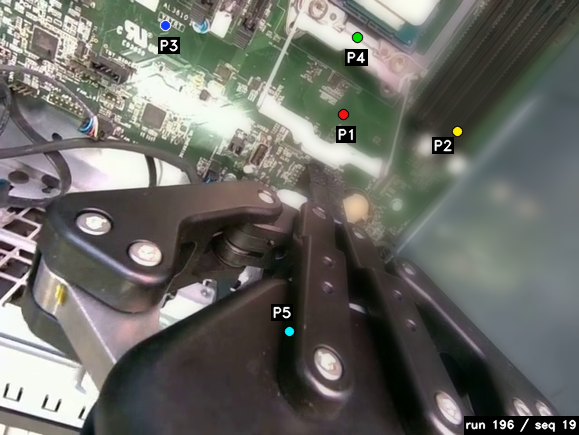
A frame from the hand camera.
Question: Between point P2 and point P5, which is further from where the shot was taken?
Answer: Point P2.

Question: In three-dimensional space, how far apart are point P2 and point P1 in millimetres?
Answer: 63 mm.

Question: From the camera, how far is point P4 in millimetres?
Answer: 166 mm.

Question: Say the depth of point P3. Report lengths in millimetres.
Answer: 169 mm.

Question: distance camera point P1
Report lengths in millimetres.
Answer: 191 mm.

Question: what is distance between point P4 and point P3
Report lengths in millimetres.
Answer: 91 mm.

